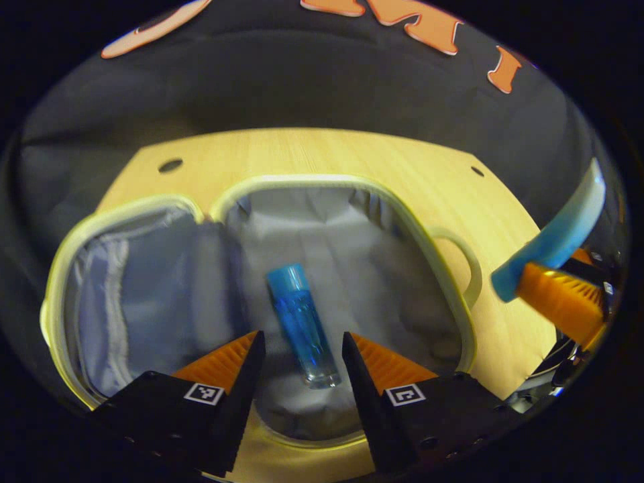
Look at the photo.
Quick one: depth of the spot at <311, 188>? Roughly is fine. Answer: 26 centimetres
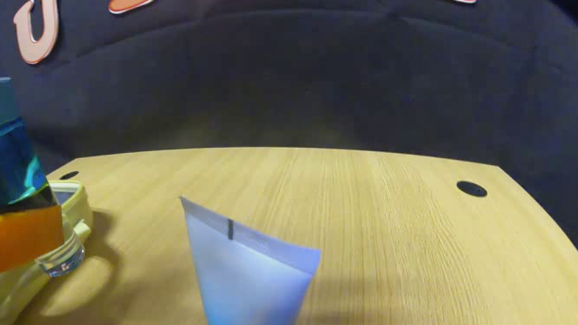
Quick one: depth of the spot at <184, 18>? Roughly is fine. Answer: 42 centimetres
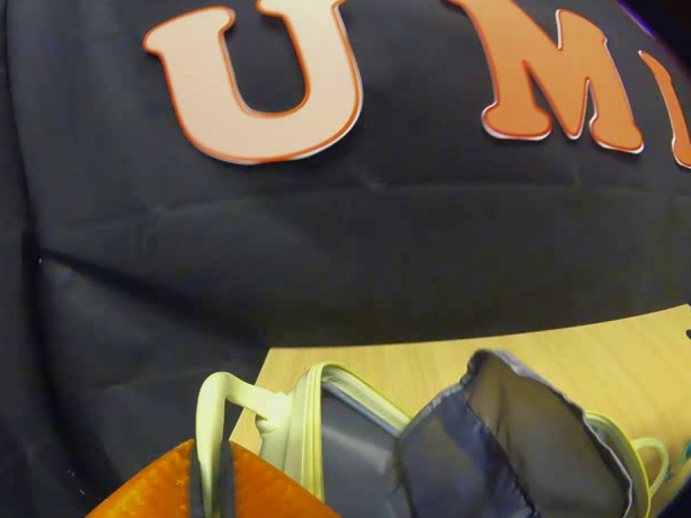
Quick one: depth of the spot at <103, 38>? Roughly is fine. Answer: 40 centimetres
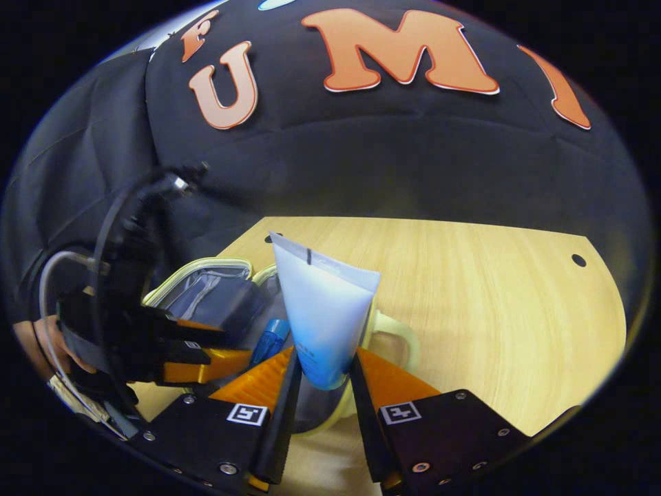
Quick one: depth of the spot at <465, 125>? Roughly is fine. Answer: 31 centimetres
